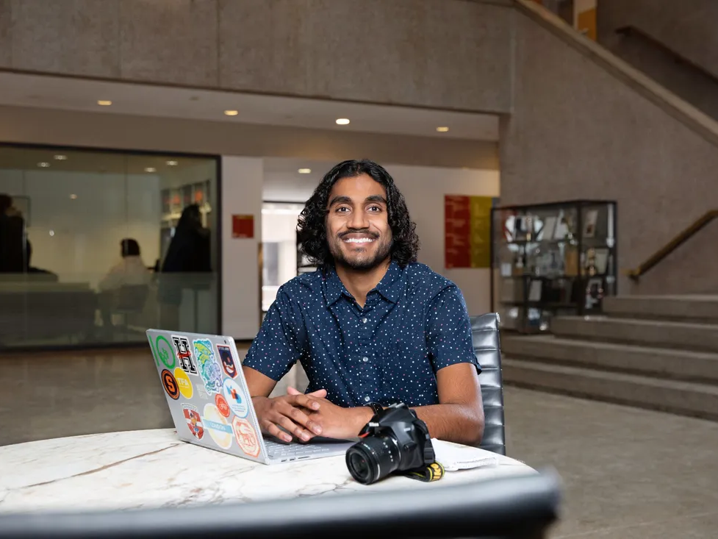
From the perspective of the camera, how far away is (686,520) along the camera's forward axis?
3.40 m

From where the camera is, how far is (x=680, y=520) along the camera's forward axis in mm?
3414

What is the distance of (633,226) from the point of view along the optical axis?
29.2ft

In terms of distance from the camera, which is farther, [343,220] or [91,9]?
[91,9]

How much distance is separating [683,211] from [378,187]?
22.4ft

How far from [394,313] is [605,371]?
540 centimetres

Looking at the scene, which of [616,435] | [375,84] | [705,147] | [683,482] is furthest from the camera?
[375,84]

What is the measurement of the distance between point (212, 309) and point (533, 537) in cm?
1097

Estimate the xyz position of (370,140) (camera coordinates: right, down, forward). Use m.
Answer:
(0.17, -1.89, 12.09)

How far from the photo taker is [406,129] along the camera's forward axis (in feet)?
38.5

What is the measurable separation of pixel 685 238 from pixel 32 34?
6629 mm

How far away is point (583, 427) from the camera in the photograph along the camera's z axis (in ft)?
18.1

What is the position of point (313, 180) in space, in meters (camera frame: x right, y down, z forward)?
(-0.70, -1.36, 12.68)

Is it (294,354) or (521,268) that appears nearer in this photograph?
(294,354)

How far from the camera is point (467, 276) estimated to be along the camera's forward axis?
510 inches

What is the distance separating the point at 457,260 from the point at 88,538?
1264 cm

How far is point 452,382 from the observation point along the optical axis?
2021 millimetres

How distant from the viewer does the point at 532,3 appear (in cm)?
1018

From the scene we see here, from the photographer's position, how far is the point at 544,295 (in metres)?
9.06

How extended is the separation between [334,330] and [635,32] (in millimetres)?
9956

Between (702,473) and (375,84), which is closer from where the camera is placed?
(702,473)

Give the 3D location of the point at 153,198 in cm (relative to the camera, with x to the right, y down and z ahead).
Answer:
(-267, -92, 1080)

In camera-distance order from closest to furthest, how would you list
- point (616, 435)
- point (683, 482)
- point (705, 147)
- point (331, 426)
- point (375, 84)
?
point (331, 426) < point (683, 482) < point (616, 435) < point (705, 147) < point (375, 84)
